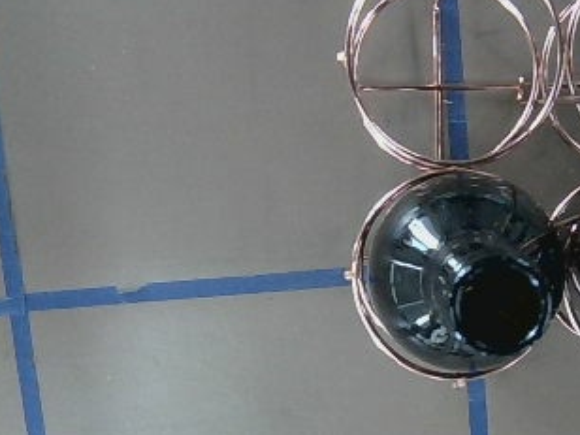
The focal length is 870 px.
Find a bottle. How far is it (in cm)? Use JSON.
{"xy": [456, 277], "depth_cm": 22.1}
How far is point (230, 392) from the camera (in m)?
0.48
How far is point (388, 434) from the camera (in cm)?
48.5
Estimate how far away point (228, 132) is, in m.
0.46
